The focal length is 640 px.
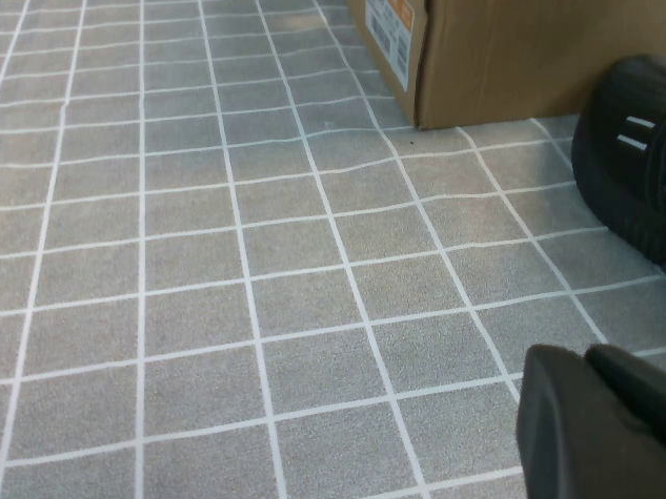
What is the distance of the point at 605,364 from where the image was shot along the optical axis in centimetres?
10.2

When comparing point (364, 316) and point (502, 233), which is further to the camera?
point (502, 233)

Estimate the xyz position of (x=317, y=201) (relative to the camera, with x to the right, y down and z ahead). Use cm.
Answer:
(-0.9, -2.6, 34.5)

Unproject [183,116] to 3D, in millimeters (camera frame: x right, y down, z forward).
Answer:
(-95, -85, 411)

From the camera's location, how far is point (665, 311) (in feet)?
0.94

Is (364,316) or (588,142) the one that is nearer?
(364,316)

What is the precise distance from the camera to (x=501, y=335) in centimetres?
27.5

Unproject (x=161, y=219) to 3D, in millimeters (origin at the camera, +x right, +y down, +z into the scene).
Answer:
(-89, -16, 333)

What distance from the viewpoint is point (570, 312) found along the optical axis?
0.28 m

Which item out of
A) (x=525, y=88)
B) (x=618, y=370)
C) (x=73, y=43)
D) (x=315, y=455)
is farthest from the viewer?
(x=73, y=43)

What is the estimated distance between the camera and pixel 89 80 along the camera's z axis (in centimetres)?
44.7

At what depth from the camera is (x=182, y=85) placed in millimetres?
442

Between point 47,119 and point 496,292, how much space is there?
0.971 feet

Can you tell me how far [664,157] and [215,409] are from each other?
230mm

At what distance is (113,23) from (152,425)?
1.268ft

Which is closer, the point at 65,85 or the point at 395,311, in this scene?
the point at 395,311

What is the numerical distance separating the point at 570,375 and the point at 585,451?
0.075 feet

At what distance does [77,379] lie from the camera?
0.840 feet

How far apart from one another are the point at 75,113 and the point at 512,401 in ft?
1.05

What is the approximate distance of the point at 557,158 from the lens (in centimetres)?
37.6

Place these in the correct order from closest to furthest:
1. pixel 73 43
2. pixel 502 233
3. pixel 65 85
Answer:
1. pixel 502 233
2. pixel 65 85
3. pixel 73 43

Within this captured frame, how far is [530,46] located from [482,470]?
9.87 inches

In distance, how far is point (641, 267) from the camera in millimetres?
308
